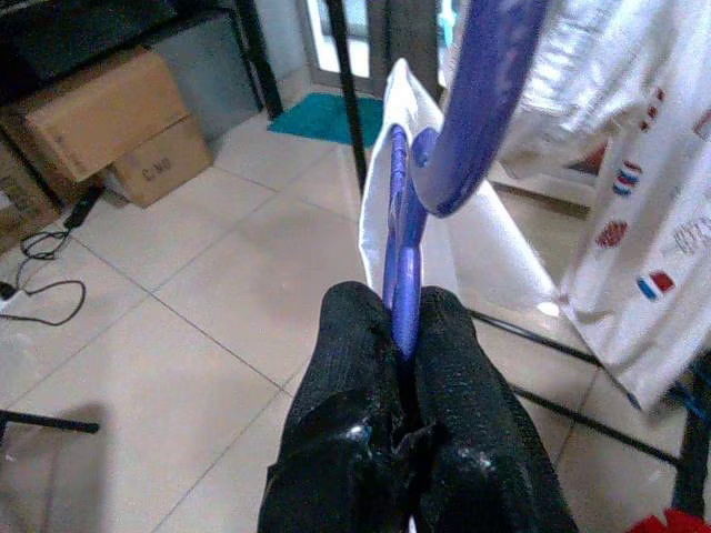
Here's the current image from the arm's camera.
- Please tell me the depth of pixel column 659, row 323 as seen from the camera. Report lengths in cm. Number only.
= 60.8
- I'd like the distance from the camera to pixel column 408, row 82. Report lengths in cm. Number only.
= 16.3
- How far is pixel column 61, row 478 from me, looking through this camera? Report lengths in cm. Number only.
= 91.8
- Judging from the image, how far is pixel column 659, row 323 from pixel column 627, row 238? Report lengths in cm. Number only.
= 12.4
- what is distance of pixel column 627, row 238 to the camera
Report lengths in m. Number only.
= 0.616
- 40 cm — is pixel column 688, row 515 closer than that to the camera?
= No.
